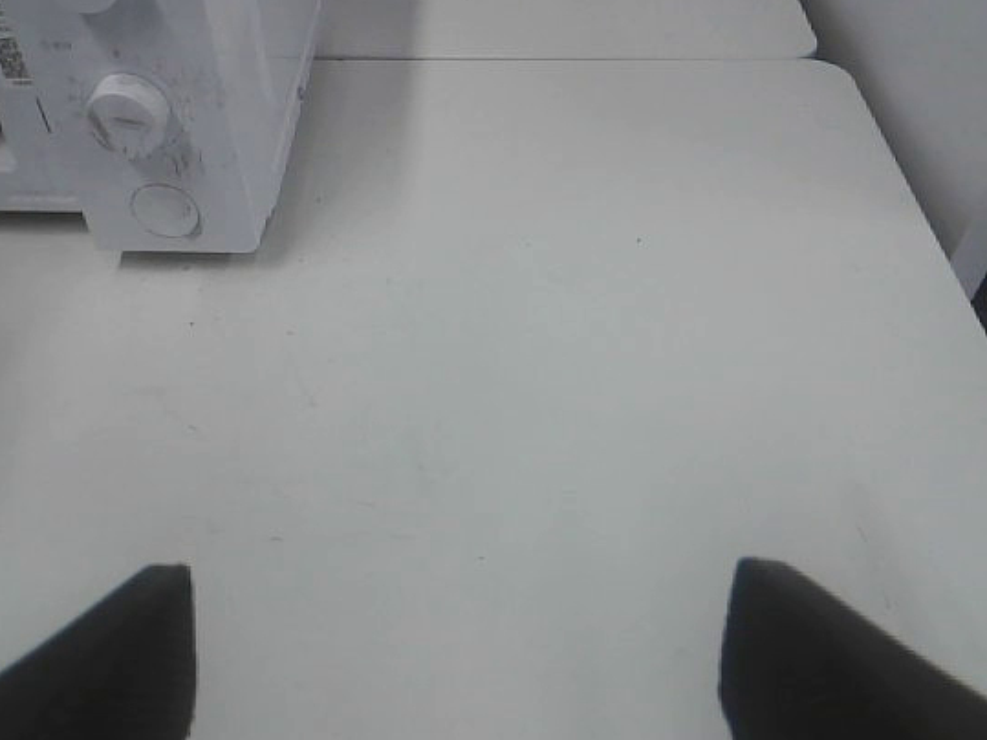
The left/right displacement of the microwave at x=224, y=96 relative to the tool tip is 11 cm left.
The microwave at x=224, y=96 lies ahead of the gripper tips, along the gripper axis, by 37 cm.
